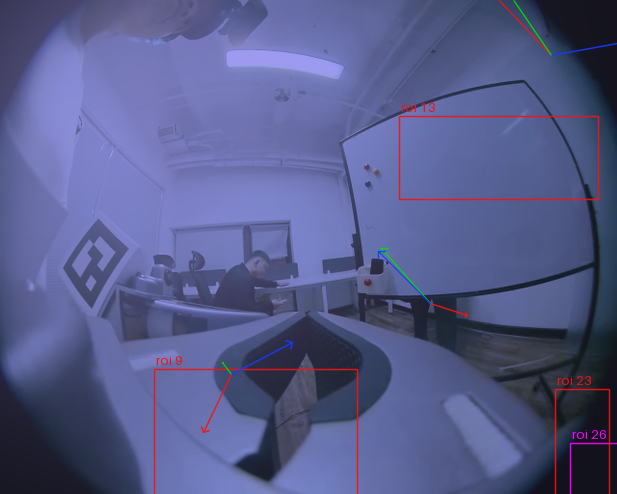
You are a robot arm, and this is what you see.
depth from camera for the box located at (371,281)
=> 0.56 metres.
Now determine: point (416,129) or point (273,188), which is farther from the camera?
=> Point (273,188).
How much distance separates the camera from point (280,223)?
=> 2.56 metres.
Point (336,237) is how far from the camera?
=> 2.73 metres.
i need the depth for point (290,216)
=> 2.55 metres.
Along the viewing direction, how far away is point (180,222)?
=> 2.04 metres.
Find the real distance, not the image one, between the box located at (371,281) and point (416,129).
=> 0.73 metres.
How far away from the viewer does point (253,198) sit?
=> 2.39 metres.
